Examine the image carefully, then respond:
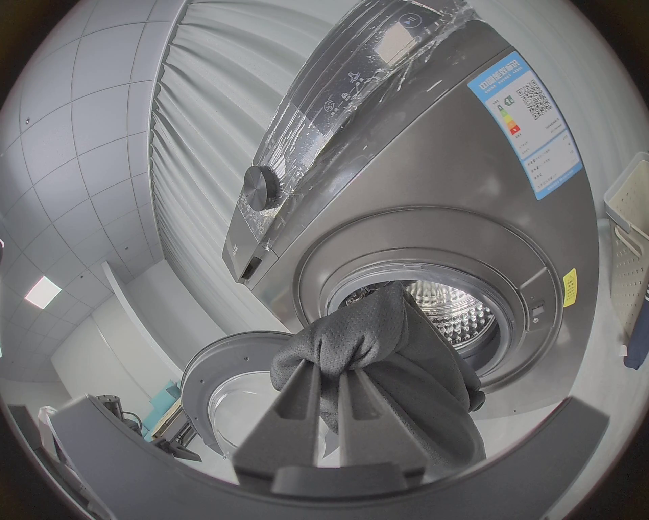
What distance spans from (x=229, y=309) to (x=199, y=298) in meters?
1.493

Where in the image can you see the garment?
(405,366)

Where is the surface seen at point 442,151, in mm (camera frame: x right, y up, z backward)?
(97, 89, -114)

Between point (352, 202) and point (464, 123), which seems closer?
point (464, 123)

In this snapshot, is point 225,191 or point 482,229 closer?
point 482,229

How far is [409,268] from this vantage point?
0.642 ft

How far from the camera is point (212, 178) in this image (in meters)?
1.031

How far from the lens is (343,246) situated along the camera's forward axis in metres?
0.229

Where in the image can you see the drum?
(453, 310)

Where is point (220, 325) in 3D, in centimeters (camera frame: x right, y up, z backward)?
(-229.4, -145.4, -337.6)

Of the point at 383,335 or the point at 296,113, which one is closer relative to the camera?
the point at 383,335

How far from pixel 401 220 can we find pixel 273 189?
15.6 cm

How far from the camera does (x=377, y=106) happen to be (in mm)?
115

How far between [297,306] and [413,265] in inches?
10.20

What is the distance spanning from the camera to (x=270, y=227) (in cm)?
25.1

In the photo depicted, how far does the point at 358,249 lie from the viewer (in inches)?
8.74

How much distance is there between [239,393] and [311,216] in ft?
1.351

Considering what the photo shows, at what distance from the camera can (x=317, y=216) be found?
21.0cm

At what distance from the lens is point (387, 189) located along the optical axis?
15.6 centimetres
